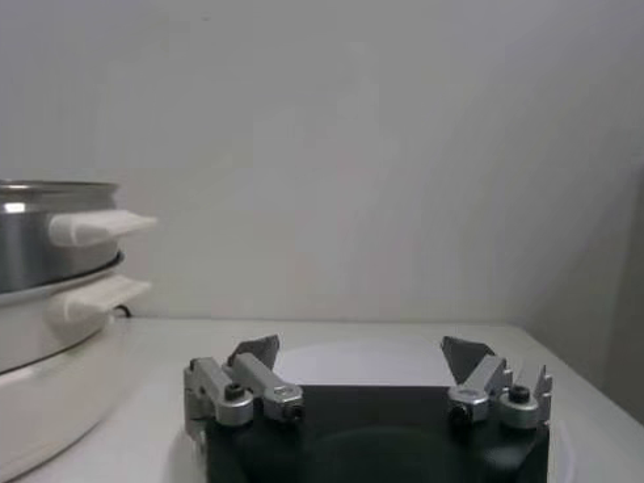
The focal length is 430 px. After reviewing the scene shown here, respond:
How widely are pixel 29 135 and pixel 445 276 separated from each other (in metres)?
0.69

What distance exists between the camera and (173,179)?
0.68m

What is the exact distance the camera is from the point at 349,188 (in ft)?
2.19

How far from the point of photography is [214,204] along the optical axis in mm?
680

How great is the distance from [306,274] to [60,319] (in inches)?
15.71

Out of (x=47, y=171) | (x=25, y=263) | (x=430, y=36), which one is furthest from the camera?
(x=47, y=171)

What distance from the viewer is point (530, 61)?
62.9cm

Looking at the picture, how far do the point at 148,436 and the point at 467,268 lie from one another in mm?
505

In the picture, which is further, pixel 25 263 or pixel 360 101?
pixel 360 101

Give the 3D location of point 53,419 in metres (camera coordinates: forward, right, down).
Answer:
(0.339, -0.208, 0.137)

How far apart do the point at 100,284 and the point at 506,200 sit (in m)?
0.57

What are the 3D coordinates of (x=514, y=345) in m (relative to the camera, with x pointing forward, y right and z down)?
(0.597, 0.275, 0.149)

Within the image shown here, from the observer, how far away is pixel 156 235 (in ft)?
2.27

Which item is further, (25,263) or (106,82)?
(106,82)

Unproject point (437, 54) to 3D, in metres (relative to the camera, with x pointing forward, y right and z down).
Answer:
(0.632, 0.173, -0.279)

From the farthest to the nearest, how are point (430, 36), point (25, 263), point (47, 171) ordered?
point (47, 171)
point (430, 36)
point (25, 263)

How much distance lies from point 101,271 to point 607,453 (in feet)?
1.52

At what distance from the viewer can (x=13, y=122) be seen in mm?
677

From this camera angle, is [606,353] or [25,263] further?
[606,353]

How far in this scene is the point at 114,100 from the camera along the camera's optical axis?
2.178 ft

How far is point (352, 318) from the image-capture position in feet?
2.29

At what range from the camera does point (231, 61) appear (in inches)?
25.46

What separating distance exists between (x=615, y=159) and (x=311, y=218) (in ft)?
1.60
